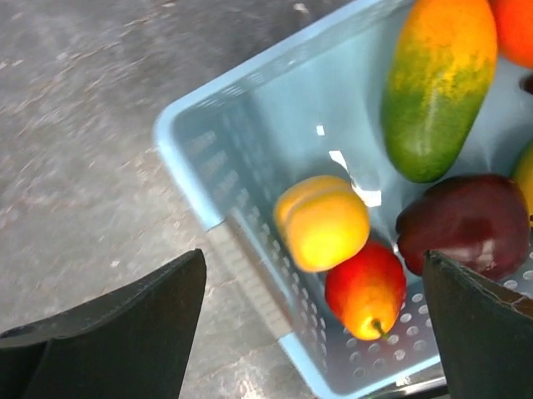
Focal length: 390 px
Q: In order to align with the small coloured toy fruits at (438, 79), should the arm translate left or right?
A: right
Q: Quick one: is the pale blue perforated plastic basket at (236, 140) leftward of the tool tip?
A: yes
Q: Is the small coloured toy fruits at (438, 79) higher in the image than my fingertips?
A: yes
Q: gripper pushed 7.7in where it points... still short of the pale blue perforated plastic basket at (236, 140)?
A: no
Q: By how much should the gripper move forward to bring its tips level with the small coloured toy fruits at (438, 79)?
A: 113mm
